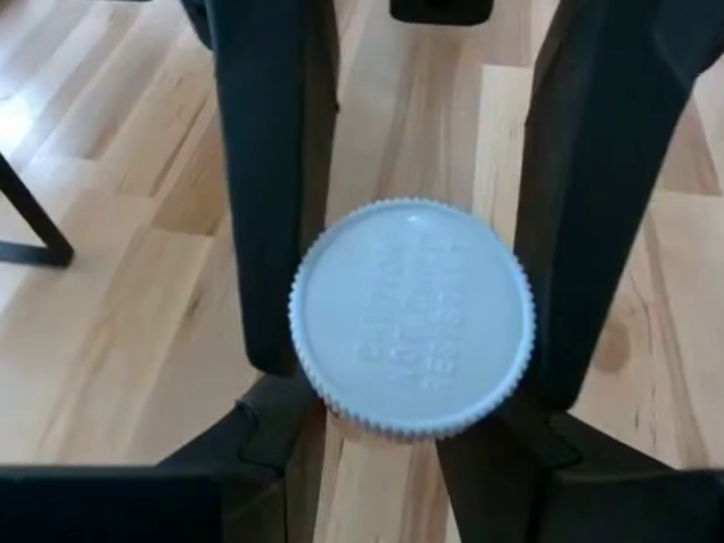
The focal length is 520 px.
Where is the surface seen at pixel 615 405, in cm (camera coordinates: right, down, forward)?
(10.6, 5.6, 21.9)

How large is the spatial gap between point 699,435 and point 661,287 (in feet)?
0.23

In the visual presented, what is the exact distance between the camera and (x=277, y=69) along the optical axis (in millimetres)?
68

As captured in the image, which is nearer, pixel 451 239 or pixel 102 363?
pixel 451 239

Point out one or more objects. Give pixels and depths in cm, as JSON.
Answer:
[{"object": "white-capped bottle", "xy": [411, 319], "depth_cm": 6.6}]

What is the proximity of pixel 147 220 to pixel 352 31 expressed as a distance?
8.31 inches

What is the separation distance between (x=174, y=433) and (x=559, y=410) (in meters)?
0.18

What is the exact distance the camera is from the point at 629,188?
6.3cm

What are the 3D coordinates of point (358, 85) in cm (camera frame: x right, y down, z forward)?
(-0.2, -12.3, 34.2)

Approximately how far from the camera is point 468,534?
0.08 m

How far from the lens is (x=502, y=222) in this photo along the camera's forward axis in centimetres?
27.5

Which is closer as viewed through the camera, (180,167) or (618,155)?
(618,155)

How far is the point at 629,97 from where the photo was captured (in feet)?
0.20

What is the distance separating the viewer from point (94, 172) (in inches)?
11.73

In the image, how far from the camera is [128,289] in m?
0.25

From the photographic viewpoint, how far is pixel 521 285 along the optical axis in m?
0.07

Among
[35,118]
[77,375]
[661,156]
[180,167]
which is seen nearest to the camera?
[661,156]

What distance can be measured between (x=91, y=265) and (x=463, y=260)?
245 millimetres
